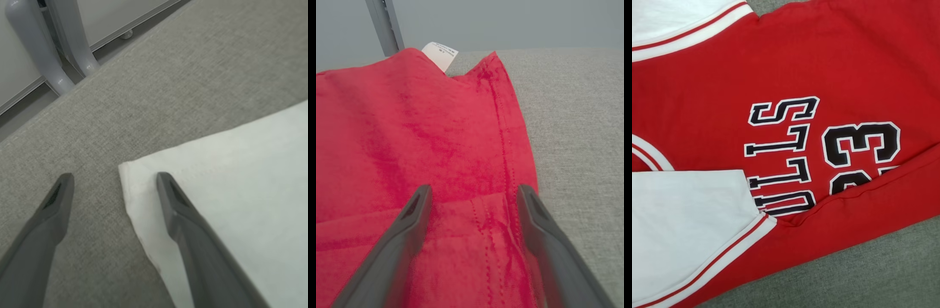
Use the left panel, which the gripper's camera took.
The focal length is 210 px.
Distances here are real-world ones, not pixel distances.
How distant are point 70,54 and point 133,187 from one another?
435 mm

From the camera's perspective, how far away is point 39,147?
0.112 metres

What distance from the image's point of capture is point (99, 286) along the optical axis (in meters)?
0.085

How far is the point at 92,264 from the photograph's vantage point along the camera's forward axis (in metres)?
0.089

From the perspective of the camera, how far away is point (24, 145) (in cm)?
11.2

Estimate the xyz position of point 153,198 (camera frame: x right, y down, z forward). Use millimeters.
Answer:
(0, 23, 103)

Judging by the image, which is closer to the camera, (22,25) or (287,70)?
(287,70)

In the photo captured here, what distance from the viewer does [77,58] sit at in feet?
1.450

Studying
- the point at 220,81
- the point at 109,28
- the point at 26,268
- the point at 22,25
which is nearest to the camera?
the point at 26,268

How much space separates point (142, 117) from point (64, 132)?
0.046 metres

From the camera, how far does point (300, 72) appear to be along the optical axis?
0.437ft

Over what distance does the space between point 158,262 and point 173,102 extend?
0.281 feet

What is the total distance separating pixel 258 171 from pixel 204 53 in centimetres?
7.9

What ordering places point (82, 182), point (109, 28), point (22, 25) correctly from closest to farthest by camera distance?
point (82, 182) → point (22, 25) → point (109, 28)

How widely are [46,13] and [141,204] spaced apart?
0.417 meters

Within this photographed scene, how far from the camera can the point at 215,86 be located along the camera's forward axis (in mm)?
130

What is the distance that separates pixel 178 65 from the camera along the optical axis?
0.446ft

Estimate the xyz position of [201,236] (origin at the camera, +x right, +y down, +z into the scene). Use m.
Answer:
(0.016, 0.028, 0.071)

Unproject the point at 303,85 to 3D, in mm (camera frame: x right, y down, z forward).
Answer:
(84, -38, 130)

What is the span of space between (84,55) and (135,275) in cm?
47.6

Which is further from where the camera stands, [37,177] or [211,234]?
[37,177]

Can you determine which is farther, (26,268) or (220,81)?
(220,81)

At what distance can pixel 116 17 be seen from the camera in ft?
1.546
